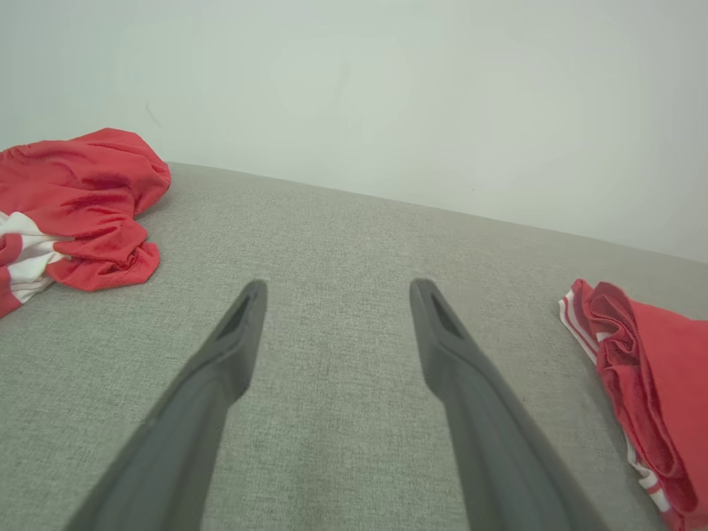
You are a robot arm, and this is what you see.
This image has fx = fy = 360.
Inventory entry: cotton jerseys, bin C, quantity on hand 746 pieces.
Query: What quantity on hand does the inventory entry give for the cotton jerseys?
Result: The entry gives a quantity on hand of 746 pieces.
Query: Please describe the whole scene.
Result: Two red and white fabric items lie on a grey surface, a crumpled one at the left edge and one that looks more folded at the right edge. Two grey gripper fingers reach in from the bottom, with an empty area of the surface between them. A plain pale wall is behind it all.
Query: Has point (234,36) got more than 40 cm of space between it and the camera?
Result: Yes.
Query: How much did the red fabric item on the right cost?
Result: The photo doesn't show a price, so I can't tell what it cost.
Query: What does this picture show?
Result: It shows a gripper's two grey fingers over a grey surface, with red and white fabric items lying to the left and right and a pale wall behind.
